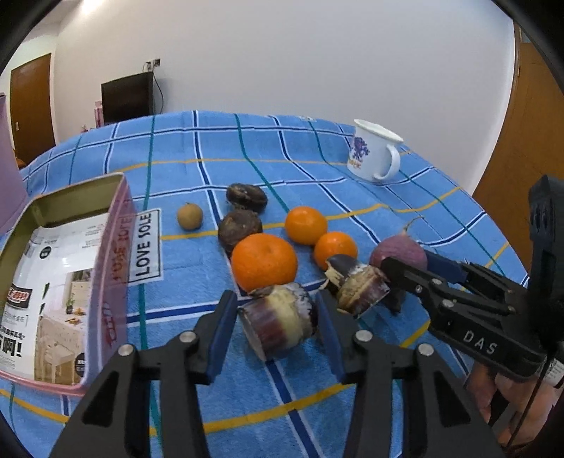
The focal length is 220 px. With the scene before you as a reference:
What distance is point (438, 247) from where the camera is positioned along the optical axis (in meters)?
0.238

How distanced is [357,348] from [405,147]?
0.547 metres

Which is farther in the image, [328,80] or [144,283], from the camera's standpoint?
[328,80]

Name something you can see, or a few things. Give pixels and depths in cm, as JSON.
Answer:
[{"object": "small tan fruit", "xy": [189, 216], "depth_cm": 18.6}, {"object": "open pink tin", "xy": [113, 268], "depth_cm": 11.7}, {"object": "white mug", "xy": [374, 155], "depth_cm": 31.9}]

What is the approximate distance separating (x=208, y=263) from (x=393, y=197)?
0.314 meters

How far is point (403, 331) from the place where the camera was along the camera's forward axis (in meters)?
0.142

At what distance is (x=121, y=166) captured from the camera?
0.818ft

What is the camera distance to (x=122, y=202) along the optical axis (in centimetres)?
15.3

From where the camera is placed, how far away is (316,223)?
0.187 metres

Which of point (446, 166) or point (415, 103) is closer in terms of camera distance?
point (415, 103)

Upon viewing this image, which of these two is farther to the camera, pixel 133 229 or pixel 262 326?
pixel 133 229

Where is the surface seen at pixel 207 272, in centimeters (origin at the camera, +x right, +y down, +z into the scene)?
(-5.3, 2.5, 16.1)

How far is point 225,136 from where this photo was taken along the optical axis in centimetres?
32.9

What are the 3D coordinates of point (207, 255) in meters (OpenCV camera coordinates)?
(-0.057, 0.012, 0.174)

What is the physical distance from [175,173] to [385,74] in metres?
1.216

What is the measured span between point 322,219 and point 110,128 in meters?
0.395

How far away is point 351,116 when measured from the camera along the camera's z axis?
1030 mm

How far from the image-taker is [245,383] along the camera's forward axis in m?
0.105
